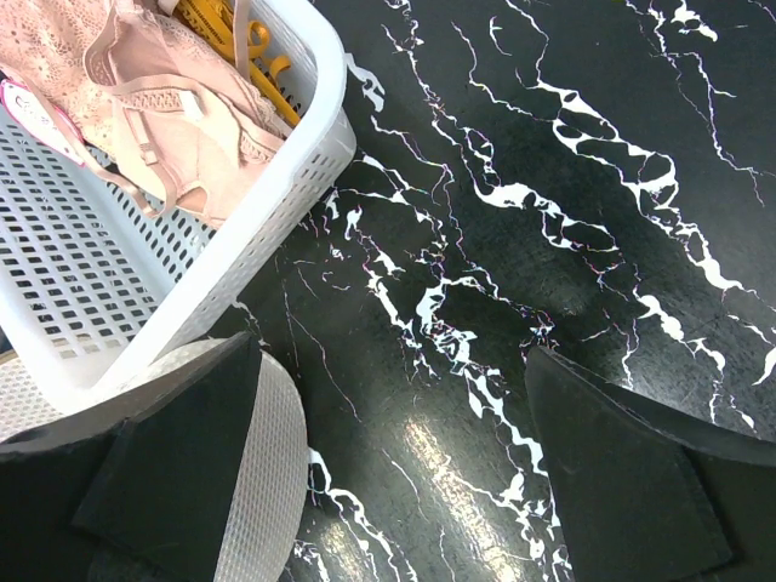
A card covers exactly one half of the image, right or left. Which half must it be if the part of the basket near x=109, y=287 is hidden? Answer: Left.
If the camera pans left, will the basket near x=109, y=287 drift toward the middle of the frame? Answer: Yes.
